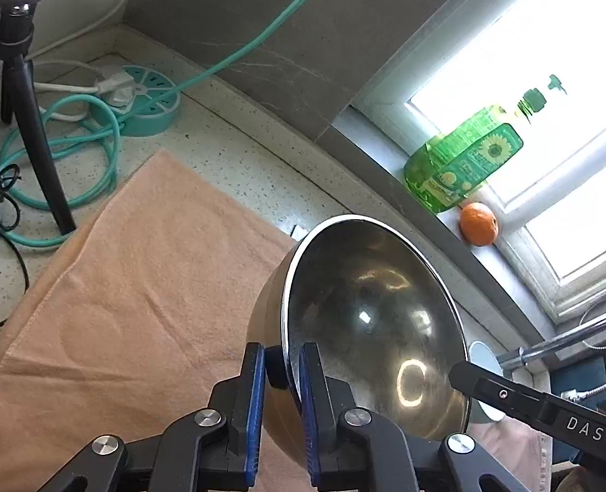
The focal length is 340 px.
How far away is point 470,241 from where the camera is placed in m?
0.519

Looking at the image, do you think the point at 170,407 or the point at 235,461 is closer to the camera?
the point at 235,461

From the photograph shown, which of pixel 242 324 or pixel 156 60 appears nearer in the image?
pixel 242 324

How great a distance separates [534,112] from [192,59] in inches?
18.75

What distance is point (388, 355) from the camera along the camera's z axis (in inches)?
7.59

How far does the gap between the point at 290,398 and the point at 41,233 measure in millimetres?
263

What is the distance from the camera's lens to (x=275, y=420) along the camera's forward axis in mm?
122

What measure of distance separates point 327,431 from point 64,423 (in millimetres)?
191

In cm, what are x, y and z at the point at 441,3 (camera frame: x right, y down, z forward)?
(16.0, -27.6, 28.4)

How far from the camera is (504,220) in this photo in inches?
23.04

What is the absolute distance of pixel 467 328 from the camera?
0.562 meters

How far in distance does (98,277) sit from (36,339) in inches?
2.66

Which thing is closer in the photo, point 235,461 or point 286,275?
point 235,461

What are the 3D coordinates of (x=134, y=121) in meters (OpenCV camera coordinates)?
(-0.185, -0.142, 0.323)

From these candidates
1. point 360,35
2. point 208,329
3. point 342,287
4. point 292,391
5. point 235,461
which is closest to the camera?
point 235,461

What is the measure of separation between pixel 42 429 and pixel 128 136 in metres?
0.315

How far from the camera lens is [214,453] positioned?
66mm

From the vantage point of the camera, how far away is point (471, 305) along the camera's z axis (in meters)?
0.575

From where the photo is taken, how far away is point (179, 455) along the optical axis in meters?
0.059

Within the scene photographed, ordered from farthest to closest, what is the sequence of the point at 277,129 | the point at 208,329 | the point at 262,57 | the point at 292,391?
the point at 277,129 → the point at 262,57 → the point at 208,329 → the point at 292,391

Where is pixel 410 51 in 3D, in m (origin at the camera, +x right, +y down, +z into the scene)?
(0.166, -0.297, 0.431)

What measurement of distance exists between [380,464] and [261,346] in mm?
64

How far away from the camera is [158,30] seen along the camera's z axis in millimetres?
375
